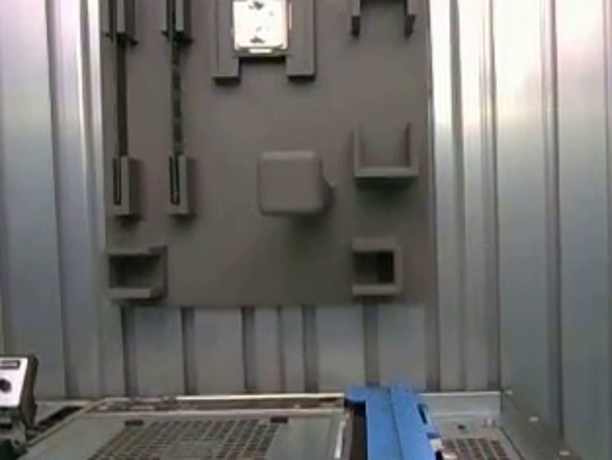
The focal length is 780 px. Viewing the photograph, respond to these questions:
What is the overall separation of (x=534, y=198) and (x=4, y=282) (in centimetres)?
35.1

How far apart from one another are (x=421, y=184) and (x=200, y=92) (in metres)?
0.151

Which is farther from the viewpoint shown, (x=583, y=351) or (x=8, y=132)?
(x=8, y=132)

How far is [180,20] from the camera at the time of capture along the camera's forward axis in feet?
1.575

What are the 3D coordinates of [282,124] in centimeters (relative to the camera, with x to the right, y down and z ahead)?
(-1.4, -6.6, 49.6)

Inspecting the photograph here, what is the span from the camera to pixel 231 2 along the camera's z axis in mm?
488

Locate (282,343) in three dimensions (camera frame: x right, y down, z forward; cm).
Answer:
(-1.5, 7.4, 50.4)

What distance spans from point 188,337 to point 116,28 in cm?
19.8

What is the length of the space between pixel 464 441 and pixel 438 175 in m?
0.170

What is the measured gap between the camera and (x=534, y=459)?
347 millimetres

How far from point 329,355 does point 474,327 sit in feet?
0.314

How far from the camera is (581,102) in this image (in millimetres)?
489

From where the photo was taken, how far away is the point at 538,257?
1.610 feet

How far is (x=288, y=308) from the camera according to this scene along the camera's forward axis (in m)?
0.503

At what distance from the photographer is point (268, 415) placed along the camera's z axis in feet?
1.436

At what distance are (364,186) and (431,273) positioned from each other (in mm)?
70

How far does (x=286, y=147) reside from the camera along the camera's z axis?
0.496 metres

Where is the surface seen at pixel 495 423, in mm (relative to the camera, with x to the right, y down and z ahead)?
(115, 117, 455)

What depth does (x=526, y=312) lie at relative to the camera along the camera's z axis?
1.612ft

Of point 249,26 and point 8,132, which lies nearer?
point 249,26
